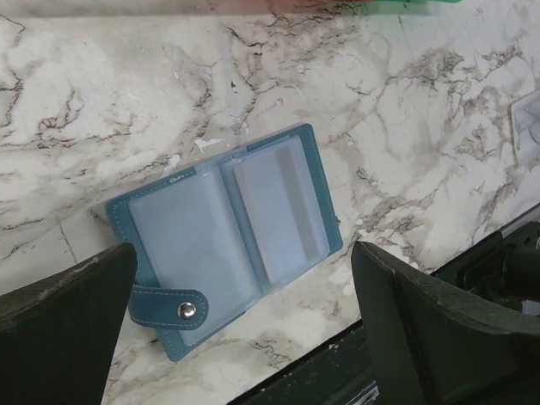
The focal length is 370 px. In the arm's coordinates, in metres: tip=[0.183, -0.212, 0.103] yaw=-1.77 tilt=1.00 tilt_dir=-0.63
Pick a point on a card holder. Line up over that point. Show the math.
Card holder: at (228, 226)
Going straight down, the gripper lands at: (174, 235)
Gap right in the image ≈ 0.036 m
Gap up in the image ≈ 0.004 m
Image right, in the arm's axes = (cos(yaw), sin(yaw)) = (cos(-1.77), sin(-1.77)) = (-0.198, -0.980)
Image up, in the arm's axes = (-sin(yaw), cos(yaw)) = (0.980, -0.198)
Move = gap right × image right + gap up × image up = 0.036 × (-0.198, -0.980) + 0.004 × (0.980, -0.198) = (-0.003, -0.036) m
Goal = tip + move = (0.183, -0.212) + (-0.003, -0.036) = (0.180, -0.248) m
Length of the move = √((-0.003)² + (-0.036)²) = 0.036 m
Lined up already (within 0.02 m)? 0.036 ≥ 0.02, so no
